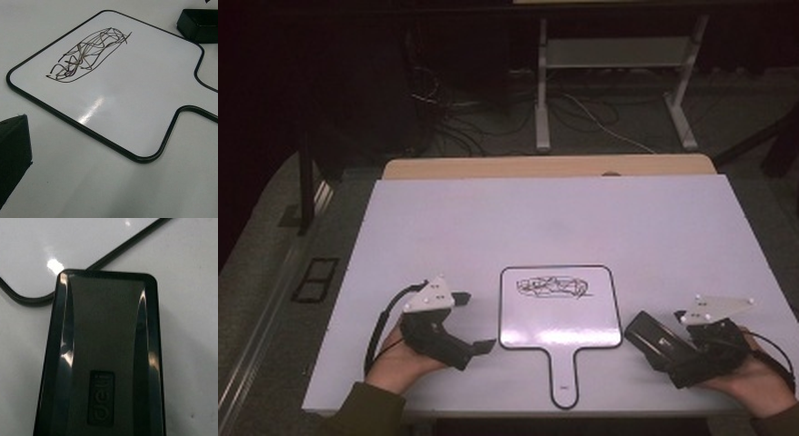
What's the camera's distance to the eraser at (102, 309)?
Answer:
Roughly 11.3 centimeters.
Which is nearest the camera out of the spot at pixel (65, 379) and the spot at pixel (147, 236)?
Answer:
The nearer one is the spot at pixel (65, 379).
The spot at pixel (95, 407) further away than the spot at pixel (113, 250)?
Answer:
nope
